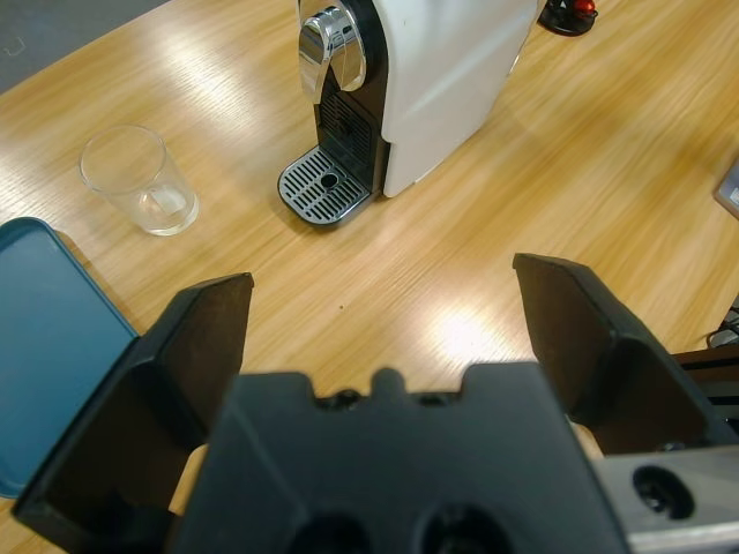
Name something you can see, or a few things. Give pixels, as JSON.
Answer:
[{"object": "glass", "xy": [136, 180]}]

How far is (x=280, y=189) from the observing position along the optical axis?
0.363 m

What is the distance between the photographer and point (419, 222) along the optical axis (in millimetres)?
399

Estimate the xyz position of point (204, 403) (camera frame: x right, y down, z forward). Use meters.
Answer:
(-0.044, 0.026, 0.087)

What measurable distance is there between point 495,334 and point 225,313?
1.051 ft

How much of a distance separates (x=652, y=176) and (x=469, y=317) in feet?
1.098

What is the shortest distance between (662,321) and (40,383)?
650mm

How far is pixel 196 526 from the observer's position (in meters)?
0.041

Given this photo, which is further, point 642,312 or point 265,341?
point 642,312

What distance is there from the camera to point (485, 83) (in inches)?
13.46

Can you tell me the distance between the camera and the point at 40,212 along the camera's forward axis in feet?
1.166

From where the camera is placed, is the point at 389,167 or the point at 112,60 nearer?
the point at 389,167

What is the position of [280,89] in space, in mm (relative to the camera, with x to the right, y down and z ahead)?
(-122, -263, 429)

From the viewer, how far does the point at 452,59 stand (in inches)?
10.35

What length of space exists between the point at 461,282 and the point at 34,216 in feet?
1.518

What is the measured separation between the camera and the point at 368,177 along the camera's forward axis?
0.353m

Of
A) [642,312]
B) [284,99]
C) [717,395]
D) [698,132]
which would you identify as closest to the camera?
[717,395]

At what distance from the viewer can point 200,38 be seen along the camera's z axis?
0.438 meters
